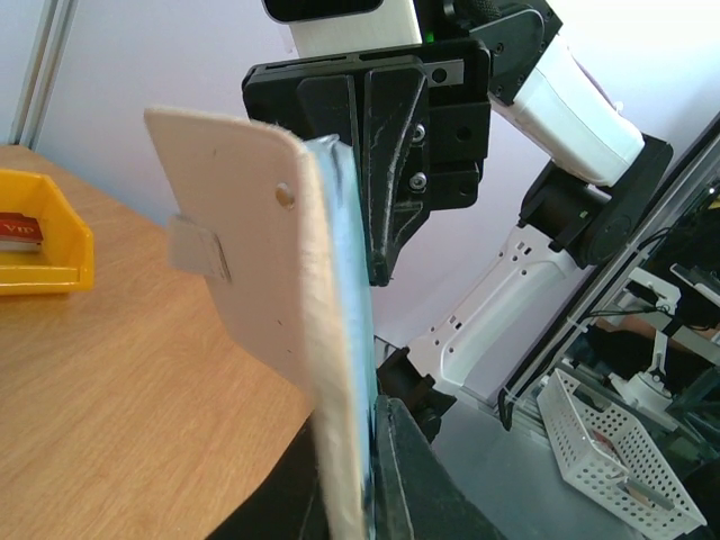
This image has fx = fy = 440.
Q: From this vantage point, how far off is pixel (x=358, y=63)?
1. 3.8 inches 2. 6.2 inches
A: 2. 6.2 inches
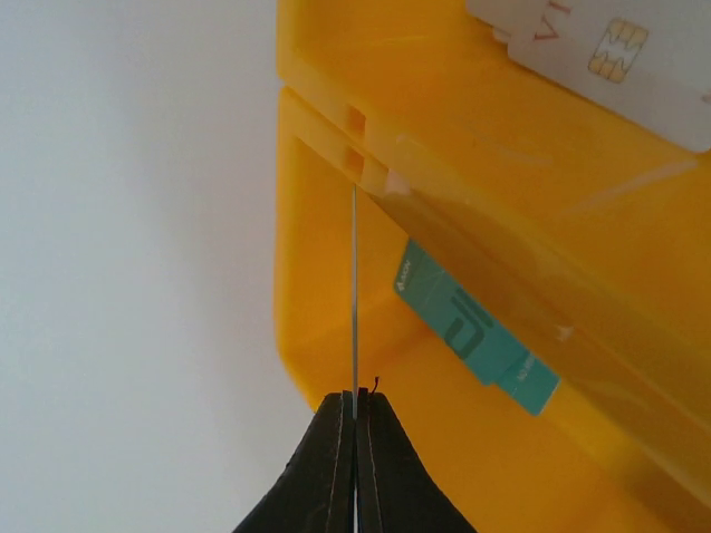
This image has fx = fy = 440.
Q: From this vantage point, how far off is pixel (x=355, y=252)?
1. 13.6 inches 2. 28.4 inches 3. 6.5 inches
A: 3. 6.5 inches
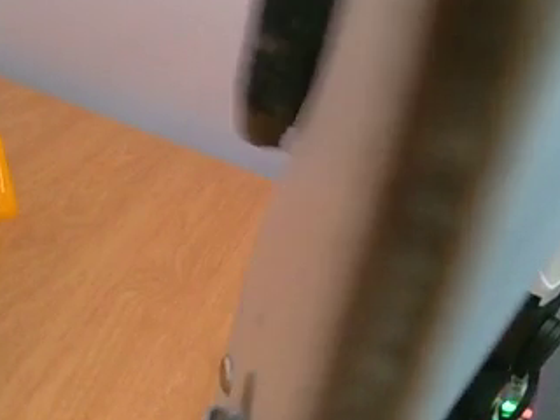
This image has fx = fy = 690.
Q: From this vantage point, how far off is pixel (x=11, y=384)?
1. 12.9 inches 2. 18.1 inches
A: 2. 18.1 inches
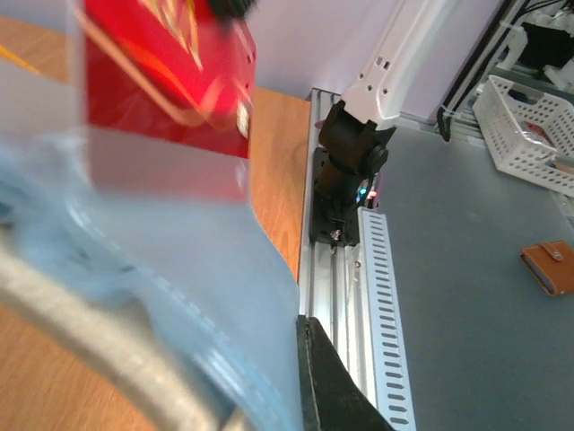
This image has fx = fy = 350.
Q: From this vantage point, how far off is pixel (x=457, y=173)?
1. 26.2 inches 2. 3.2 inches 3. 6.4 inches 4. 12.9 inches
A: 1. 26.2 inches
